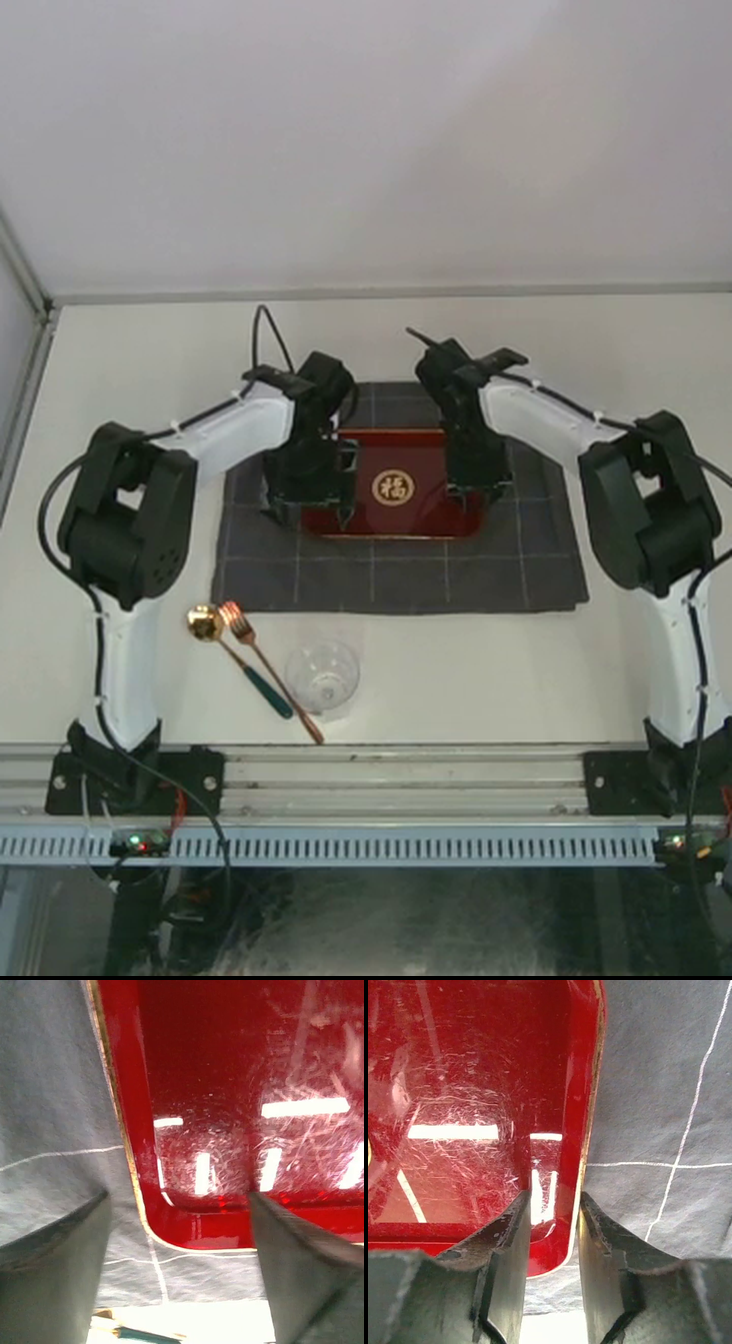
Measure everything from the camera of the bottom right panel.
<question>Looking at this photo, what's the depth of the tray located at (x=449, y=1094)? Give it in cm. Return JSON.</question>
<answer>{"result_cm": 11.8}</answer>
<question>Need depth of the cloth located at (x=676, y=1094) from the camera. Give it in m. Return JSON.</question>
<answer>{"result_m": 0.124}</answer>
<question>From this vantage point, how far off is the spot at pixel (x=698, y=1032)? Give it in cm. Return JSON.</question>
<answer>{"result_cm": 10.8}</answer>
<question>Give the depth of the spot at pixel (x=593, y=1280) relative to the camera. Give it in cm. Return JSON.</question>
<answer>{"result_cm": 8.4}</answer>
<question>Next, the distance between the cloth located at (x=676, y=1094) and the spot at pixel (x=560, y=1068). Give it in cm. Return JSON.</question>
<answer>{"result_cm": 5.1}</answer>
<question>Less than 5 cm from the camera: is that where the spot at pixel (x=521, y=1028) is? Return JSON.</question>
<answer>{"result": false}</answer>
